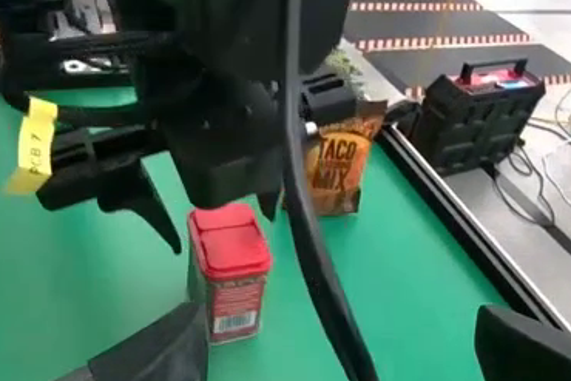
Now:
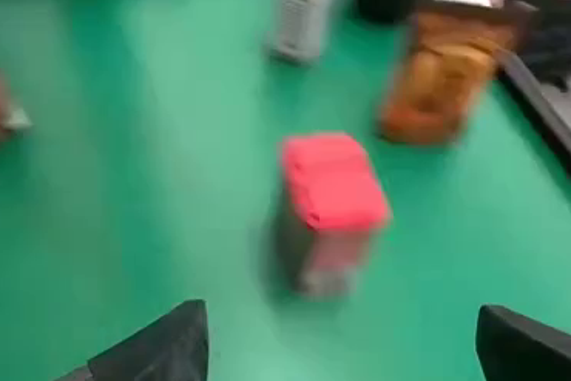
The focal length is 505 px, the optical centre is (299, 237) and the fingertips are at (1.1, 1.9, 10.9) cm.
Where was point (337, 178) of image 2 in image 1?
[232, 238]
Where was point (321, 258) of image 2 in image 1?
[223, 306]
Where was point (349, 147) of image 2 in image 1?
[244, 214]
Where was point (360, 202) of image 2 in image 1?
[252, 256]
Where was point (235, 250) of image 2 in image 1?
[153, 308]
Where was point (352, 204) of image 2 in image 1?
[245, 258]
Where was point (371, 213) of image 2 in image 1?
[261, 264]
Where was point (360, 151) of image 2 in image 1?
[253, 217]
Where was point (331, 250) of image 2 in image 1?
[230, 298]
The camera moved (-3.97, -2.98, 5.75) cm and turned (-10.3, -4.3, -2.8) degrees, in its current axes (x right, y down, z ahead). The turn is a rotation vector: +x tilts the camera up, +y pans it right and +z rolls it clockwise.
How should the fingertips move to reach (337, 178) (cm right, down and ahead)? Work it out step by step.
Same point in image 1: (232, 238)
Lens distortion: small
With the camera's turn undone = (232, 238) rotated by (10.3, 4.3, 2.8) degrees = (272, 144)
Disparity in x = 272 - 337 = -65 px
Pixels from centre = 272 - 299 = -27 px
Depth = (focal length * move right - pixels from centre * move ahead) / disparity = (505 * (-3.97) - (-27) * 5.75) / (-65) = (-2004.85 - (-155.25)) / (-65) = -1849.6 / (-65) = 28.5 cm
Right of the camera = (x - centre x) * depth / focal length = (337 - 299) * 28.5 / 505 = 2.1 cm
Down from the camera = (y - centre y) * depth / focal length = (178 - 237) * 28.5 / 505 = -3.3 cm
Offset = (right, down, depth) - fingertips = (2.1, -3.3, 28.5) - (1.1, 1.9, 10.9) = (1.0, -5.2, 17.6) cm
Between the fingers? no
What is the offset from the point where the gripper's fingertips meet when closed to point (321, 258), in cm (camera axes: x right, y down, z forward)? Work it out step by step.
Same point in image 1: (223, 306)
Lens distortion: small
With the camera's turn undone = (223, 306) rotated by (10.3, 4.3, 2.8) degrees = (261, 212)
Disparity in x = 261 - 321 = -60 px
Pixels from centre = 261 - 299 = -38 px
Depth = (focal length * move right - pixels from centre * move ahead) / disparity = (505 * (-3.97) - (-38) * 5.75) / (-60) = (-2004.85 - (-218.5)) / (-60) = -1786.35 / (-60) = 29.8 cm
Right of the camera = (x - centre x) * depth / focal length = (321 - 299) * 29.8 / 505 = 1.3 cm
Down from the camera = (y - centre y) * depth / focal length = (258 - 237) * 29.8 / 505 = 1.2 cm
Offset = (right, down, depth) - fingertips = (1.3, 1.2, 29.8) - (1.1, 1.9, 10.9) = (0.2, -0.7, 18.9) cm
Between the fingers? no
